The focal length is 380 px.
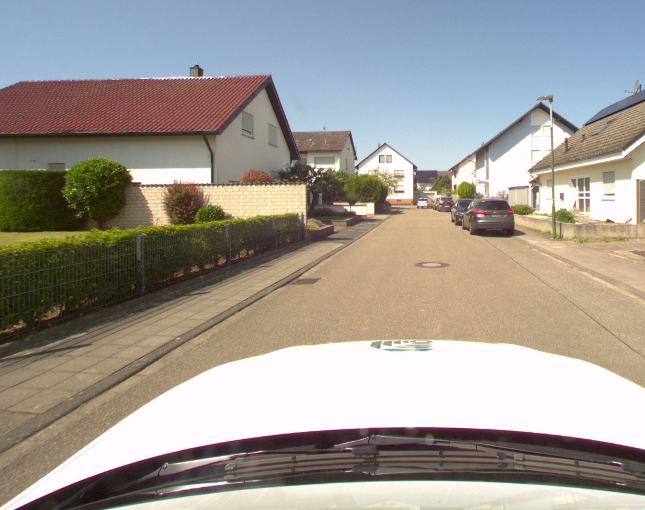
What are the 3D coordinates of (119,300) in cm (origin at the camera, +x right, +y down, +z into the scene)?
(-296, 62, 663)

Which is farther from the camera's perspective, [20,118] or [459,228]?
[20,118]

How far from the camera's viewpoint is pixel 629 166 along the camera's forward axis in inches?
513

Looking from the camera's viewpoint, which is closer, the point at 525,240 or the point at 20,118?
the point at 525,240

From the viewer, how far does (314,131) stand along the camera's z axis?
51.3 meters

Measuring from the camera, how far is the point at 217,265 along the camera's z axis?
929 centimetres

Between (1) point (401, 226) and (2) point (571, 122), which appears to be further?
(2) point (571, 122)

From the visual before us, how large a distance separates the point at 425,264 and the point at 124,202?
11.7 metres

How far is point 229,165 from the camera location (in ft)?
61.3

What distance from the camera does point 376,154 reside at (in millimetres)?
67762

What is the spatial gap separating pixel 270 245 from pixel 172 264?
182 inches

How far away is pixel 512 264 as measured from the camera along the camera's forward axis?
26.7 ft

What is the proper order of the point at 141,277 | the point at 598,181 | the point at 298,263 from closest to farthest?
the point at 141,277 < the point at 298,263 < the point at 598,181

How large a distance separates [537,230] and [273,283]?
501 inches

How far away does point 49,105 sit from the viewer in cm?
2125

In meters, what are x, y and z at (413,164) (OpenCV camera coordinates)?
(16.69, -16.22, 66.38)

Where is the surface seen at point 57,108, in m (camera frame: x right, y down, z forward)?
(-12.72, -7.25, 20.67)

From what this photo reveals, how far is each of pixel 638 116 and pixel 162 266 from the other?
64.4 feet

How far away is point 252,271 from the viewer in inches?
344

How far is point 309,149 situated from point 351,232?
1231 inches

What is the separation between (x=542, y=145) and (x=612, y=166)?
25.7m

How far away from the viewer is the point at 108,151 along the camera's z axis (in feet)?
61.1

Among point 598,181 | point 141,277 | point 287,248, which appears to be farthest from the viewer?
point 598,181
